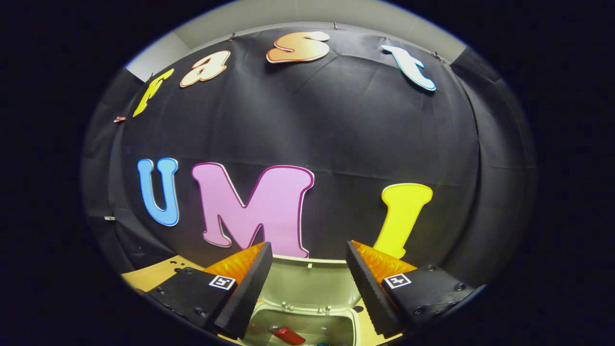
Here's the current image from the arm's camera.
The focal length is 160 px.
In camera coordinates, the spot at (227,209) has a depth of 14.3in.
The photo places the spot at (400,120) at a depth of 12.0in.
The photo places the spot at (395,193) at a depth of 12.8in.
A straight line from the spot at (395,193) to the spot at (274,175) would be 11.4in long.
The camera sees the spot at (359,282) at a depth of 3.3in.
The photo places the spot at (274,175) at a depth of 13.5in.
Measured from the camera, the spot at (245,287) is 2.4in away.
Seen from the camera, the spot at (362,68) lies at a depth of 11.6in.
